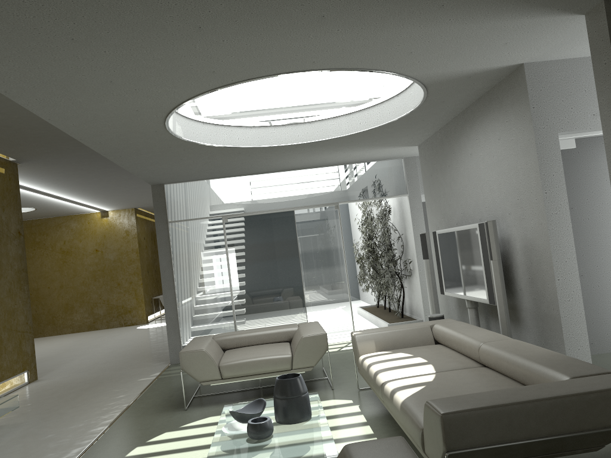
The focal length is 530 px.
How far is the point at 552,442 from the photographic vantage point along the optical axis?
249 cm

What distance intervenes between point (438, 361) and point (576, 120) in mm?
2248

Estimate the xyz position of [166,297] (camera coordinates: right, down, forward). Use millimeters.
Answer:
(-2076, 1022, 7919)

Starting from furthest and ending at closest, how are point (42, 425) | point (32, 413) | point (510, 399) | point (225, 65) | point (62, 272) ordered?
point (62, 272), point (32, 413), point (42, 425), point (225, 65), point (510, 399)

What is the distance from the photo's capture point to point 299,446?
128 inches

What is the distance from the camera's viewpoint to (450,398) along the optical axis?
8.54ft

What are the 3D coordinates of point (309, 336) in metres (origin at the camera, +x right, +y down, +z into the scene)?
(0.04, 1.07, 5.28)

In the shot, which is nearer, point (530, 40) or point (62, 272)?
point (530, 40)

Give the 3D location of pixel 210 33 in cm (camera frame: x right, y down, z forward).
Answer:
(-55, -113, 306)

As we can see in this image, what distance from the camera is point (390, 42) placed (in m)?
3.53

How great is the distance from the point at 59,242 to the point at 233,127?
1076cm

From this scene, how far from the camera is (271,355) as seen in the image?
17.3ft

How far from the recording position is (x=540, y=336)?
4.57 meters

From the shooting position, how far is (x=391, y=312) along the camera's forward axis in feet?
32.6

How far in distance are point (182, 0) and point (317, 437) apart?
267 centimetres

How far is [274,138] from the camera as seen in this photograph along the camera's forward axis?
246 inches

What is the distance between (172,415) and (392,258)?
441 cm

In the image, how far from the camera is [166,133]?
5.15 metres

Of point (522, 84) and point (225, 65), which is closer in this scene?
point (225, 65)

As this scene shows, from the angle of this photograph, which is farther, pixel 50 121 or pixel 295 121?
pixel 295 121

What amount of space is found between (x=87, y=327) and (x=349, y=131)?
11503 millimetres

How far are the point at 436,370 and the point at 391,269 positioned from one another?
17.4 feet

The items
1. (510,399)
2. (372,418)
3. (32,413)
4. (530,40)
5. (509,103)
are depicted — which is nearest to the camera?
(510,399)
